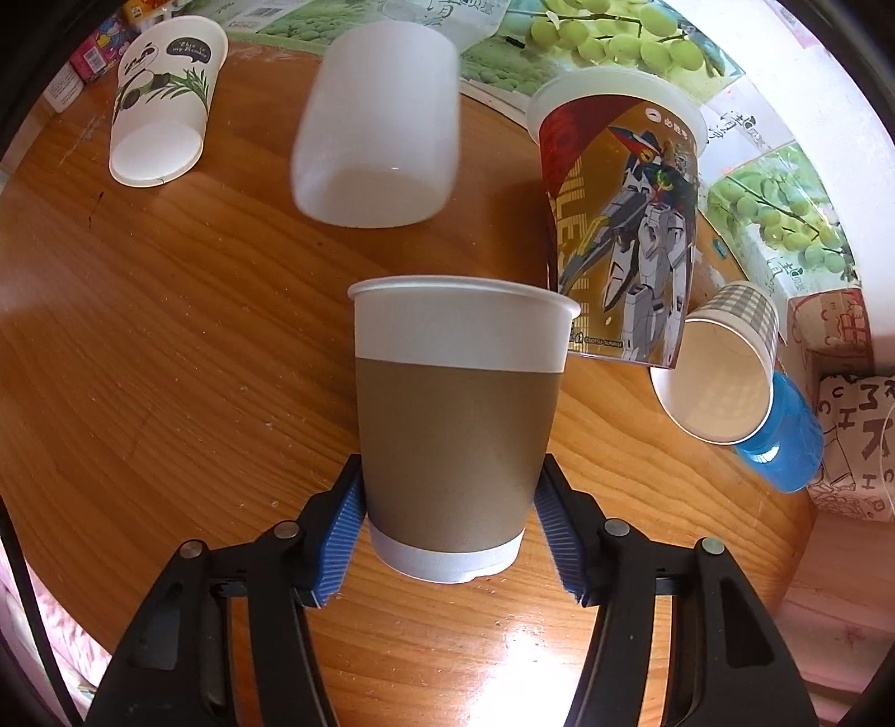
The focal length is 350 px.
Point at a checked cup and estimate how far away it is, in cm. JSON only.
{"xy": [722, 369], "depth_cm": 13.4}
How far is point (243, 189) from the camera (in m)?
0.127
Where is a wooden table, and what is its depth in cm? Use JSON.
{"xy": [168, 336], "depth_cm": 11.7}
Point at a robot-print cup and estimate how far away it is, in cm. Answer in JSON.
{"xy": [621, 218], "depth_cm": 9.7}
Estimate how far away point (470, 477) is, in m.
0.082
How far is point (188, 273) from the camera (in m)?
0.120
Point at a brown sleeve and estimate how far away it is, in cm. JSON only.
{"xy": [453, 431], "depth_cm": 8.0}
